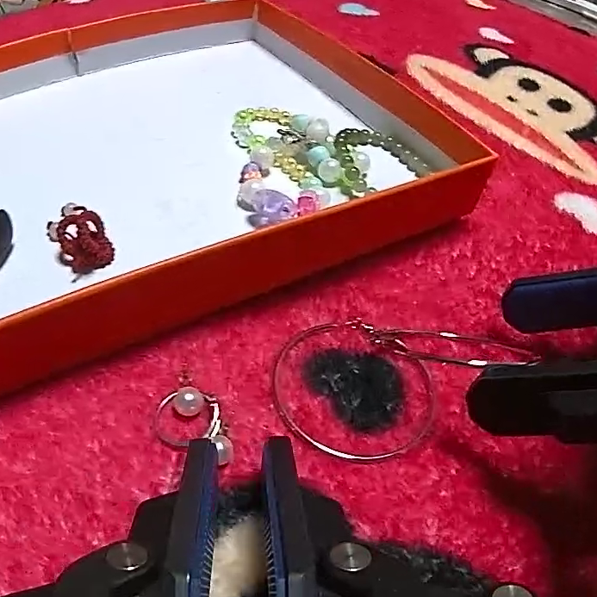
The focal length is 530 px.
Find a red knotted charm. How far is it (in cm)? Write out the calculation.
Position in the image: (83, 242)
Opposite edges: (57, 249), (104, 227)
Size in pixels = sqrt((104 - 57)^2 + (249 - 227)^2) = 52 px
Real size: about 2.0 cm
Depth = focal length * real size / size in pixels = 530 * 2.0 / 52 = 20.4 cm
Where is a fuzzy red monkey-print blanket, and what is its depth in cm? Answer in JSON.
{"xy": [544, 199], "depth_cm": 25.1}
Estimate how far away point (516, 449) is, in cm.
15.8
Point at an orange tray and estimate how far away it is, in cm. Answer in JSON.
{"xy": [88, 320], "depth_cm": 15.6}
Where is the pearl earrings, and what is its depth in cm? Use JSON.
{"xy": [195, 416], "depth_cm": 16.4}
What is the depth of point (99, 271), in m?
0.20
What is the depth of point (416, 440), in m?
0.16
